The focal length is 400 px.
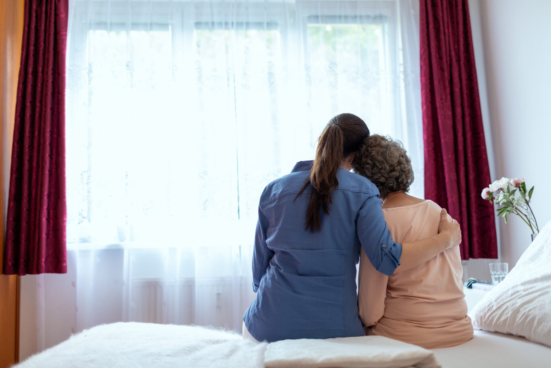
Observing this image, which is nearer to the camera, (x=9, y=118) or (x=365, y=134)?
(x=365, y=134)

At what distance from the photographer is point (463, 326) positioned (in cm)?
125

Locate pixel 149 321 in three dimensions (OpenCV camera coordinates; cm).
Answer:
(-80, 87, 251)

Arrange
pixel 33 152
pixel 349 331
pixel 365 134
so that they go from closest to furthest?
pixel 349 331, pixel 365 134, pixel 33 152

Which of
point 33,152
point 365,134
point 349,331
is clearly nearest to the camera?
point 349,331

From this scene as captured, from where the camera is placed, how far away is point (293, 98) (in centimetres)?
267

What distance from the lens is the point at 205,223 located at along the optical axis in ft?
8.38

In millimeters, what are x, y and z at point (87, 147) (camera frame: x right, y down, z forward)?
(-1216, -232, 2555)

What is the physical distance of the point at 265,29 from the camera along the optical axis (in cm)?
269

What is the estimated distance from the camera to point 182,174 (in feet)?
8.45

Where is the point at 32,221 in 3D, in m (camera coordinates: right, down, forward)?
(-1.50, 0.23, 2.44)

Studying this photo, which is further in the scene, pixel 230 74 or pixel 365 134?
pixel 230 74

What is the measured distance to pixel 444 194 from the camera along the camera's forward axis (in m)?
2.65

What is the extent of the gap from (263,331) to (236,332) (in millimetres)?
1378

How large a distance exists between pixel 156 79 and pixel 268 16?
881mm

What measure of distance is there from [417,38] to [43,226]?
9.06 feet

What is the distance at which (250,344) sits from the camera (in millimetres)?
1074

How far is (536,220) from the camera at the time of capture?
2.29 metres

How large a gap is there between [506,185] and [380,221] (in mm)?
1237

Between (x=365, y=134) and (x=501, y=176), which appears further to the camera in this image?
(x=501, y=176)

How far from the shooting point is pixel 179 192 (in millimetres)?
2572

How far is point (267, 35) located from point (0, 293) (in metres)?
2.29

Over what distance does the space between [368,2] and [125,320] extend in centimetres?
268
